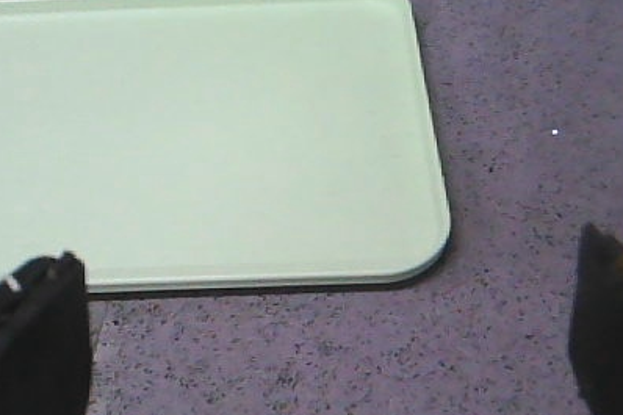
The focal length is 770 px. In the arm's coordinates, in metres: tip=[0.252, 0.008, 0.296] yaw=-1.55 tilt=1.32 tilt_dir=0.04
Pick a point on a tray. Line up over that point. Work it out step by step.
Tray: pixel (226, 137)
Where the gripper would land: below the picture
Offset right in the picture ≈ -0.068 m
Offset up in the picture ≈ 0.268 m
Picture right, in the arm's axes = (cos(yaw), sin(yaw)) = (cos(-1.55), sin(-1.55)) = (0.021, -1.000)
Picture up, in the arm's axes = (-sin(yaw), cos(yaw)) = (1.000, 0.021)
Move = offset right · picture right + offset up · picture up = -0.068 · (0.021, -1.000) + 0.268 · (1.000, 0.021) = (0.267, 0.074) m
Goal = tip + move = (0.252, 0.008) + (0.267, 0.074) = (0.519, 0.082) m
Distance to move = √(0.267² + 0.074²) = 0.277 m
Lined up already (within 0.02 m)? 0.277 ≥ 0.02, so no
